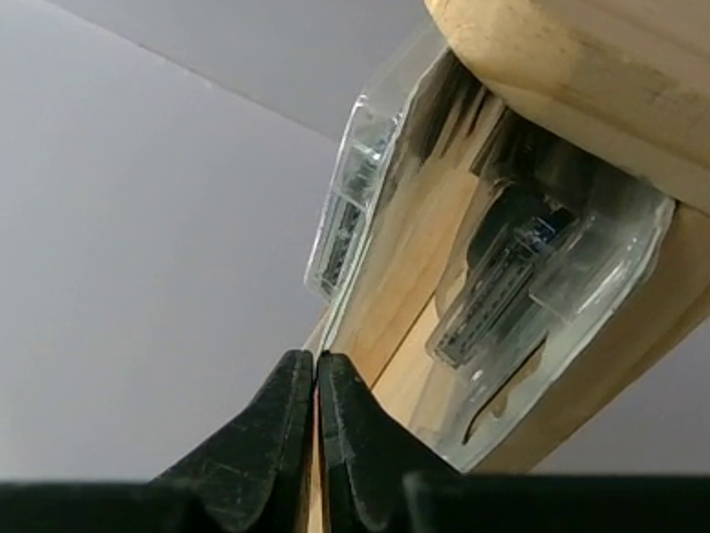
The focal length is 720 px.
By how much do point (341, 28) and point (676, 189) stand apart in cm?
46.2

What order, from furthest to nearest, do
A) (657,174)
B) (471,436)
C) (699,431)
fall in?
(699,431) > (471,436) > (657,174)

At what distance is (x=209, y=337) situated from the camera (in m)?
0.63

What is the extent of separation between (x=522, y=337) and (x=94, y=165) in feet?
1.96

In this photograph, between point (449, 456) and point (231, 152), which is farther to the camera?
point (231, 152)

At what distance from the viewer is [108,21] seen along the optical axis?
0.66 meters

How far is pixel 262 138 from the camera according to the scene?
26.61 inches

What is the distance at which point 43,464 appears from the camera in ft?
1.97

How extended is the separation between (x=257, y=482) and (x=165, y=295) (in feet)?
1.91

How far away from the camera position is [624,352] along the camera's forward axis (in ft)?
0.40

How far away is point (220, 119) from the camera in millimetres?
676

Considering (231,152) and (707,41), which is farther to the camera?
(231,152)

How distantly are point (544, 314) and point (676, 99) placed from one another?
0.150 feet

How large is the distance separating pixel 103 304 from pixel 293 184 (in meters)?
0.20

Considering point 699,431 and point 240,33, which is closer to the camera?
point 240,33

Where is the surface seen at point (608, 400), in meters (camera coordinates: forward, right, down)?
(0.131, 0.045, 0.024)

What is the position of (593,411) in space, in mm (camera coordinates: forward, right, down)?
(133, 43, 26)

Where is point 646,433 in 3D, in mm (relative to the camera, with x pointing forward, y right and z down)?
(644, 256, 146)

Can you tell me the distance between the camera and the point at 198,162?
666 millimetres

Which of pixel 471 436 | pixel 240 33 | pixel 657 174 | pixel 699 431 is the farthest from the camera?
pixel 699 431

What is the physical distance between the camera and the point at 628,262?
108 millimetres

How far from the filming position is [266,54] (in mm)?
601

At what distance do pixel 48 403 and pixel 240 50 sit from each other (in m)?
0.35
